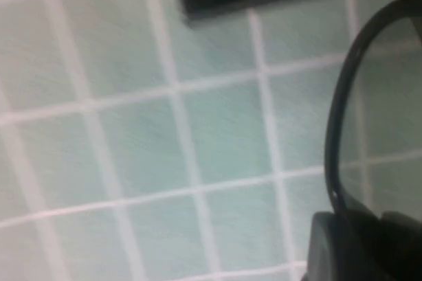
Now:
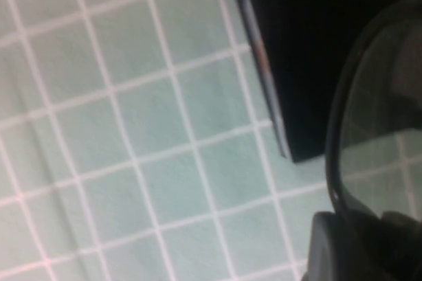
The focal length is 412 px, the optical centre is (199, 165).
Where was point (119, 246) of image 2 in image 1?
out of view
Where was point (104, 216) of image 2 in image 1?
out of view
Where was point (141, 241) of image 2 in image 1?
out of view
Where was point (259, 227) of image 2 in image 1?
[148, 130]
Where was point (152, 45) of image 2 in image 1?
out of view
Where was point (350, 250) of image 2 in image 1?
on the gripper
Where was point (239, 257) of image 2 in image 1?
[118, 171]
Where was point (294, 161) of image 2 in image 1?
[191, 17]
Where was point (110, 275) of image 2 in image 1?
out of view
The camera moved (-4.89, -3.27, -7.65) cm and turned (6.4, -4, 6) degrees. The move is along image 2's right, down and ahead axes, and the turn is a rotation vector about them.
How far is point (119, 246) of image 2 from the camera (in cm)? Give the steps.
In image 1: out of view, so can't triangulate
Depth ≈ 27.6 cm
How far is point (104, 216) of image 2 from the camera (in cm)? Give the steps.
In image 1: out of view, so can't triangulate
Depth ≈ 27.3 cm
